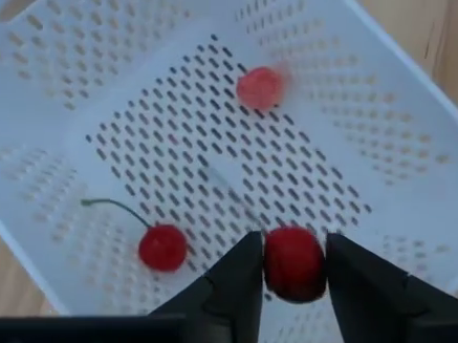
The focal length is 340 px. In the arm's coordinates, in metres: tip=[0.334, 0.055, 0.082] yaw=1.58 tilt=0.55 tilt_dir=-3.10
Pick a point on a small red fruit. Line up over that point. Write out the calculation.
Small red fruit: at (292, 263)
Spot straight below the gripper: (294, 251)
Gap right in the picture ≈ -0.001 m
Gap up in the picture ≈ -0.004 m
Picture right, in the arm's axes = (cos(yaw), sin(yaw)) = (cos(1.58), sin(1.58)) = (-0.009, 1.000)
Picture up, in the arm's axes = (-sin(yaw), cos(yaw)) = (-1.000, -0.009)
Move = gap right × picture right + gap up × picture up = -0.001 × (-0.009, 1.000) + (-0.004) × (-1.000, -0.009) = (0.004, -0.001) m
New position = tip + move = (0.334, 0.055) + (0.004, -0.001) = (0.338, 0.054) m
Length of the move = √(0.004² + (-0.001)²) = 0.004 m
Lined up before moving (within 0.02 m)? 0.004 < 0.02, so yes
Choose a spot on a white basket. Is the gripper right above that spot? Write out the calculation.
White basket: at (450, 157)
Spot straight below the gripper: (294, 251)
Gap right in the picture ≈ 0.059 m
Gap up in the picture ≈ 0.034 m
Picture right, in the arm's axes = (cos(yaw), sin(yaw)) = (cos(1.58), sin(1.58)) = (-0.009, 1.000)
Picture up, in the arm's axes = (-sin(yaw), cos(yaw)) = (-1.000, -0.009)
Move = gap right × picture right + gap up × picture up = 0.059 × (-0.009, 1.000) + 0.034 × (-1.000, -0.009) = (-0.035, 0.059) m
New position = tip + move = (0.334, 0.055) + (-0.035, 0.059) = (0.299, 0.114) m
Length of the move = √((-0.035)² + 0.059²) = 0.069 m
Lined up (within 0.02 m)? 0.069 ≥ 0.02, so no
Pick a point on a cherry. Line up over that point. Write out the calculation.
Cherry: at (164, 249)
Spot straight below the gripper: (294, 251)
Gap right in the picture ≈ -0.064 m
Gap up in the picture ≈ 0.003 m
Picture right, in the arm's axes = (cos(yaw), sin(yaw)) = (cos(1.58), sin(1.58)) = (-0.009, 1.000)
Picture up, in the arm's axes = (-sin(yaw), cos(yaw)) = (-1.000, -0.009)
Move = gap right × picture right + gap up × picture up = -0.064 × (-0.009, 1.000) + 0.003 × (-1.000, -0.009) = (-0.002, -0.064) m
New position = tip + move = (0.334, 0.055) + (-0.002, -0.064) = (0.332, -0.009) m
Length of the move = √((-0.002)² + (-0.064)²) = 0.064 m
Lined up before moving (within 0.02 m)? 0.064 ≥ 0.02, so no
